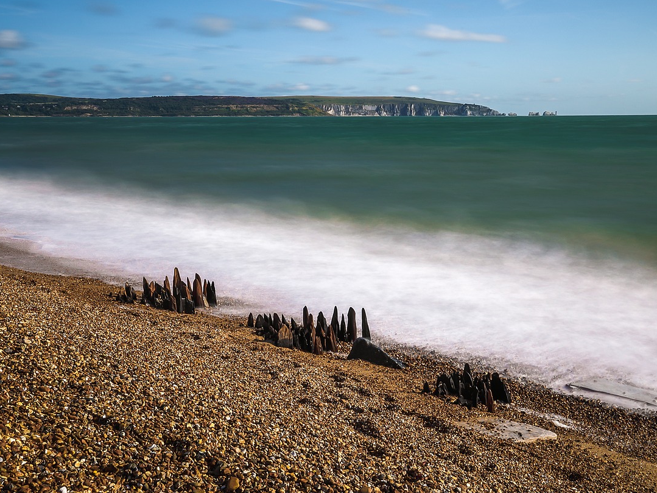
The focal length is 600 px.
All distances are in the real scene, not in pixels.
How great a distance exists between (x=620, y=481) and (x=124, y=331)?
5510 millimetres

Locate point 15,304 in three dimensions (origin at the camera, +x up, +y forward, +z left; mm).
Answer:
(-701, 7345, 3792)

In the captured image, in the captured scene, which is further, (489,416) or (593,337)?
(593,337)

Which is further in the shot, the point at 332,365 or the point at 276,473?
the point at 332,365

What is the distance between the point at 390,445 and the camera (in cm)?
526

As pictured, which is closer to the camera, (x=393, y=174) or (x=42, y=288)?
(x=42, y=288)

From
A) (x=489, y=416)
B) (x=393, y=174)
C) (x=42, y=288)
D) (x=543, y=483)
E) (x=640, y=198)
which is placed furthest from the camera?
(x=393, y=174)

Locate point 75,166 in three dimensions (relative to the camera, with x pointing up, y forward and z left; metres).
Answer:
(4.79, 36.33, 15.16)

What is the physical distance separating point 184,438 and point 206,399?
0.80 metres

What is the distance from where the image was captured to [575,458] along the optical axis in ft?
18.7

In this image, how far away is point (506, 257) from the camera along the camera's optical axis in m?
15.3

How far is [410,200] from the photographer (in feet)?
82.0

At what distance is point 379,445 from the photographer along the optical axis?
5230mm

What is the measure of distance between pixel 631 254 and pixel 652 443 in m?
10.9

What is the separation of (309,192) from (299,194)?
73 centimetres

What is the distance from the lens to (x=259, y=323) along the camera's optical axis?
28.3 ft

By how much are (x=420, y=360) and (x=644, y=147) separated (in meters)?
53.6

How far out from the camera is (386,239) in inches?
683

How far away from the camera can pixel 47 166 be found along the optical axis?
3632 centimetres

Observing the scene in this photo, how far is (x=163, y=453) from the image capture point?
439 centimetres

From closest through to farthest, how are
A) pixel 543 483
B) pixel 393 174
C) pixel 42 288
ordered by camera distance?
pixel 543 483 < pixel 42 288 < pixel 393 174

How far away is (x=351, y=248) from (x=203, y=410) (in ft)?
36.0

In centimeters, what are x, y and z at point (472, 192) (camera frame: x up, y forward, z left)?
(244, 2745, -655)
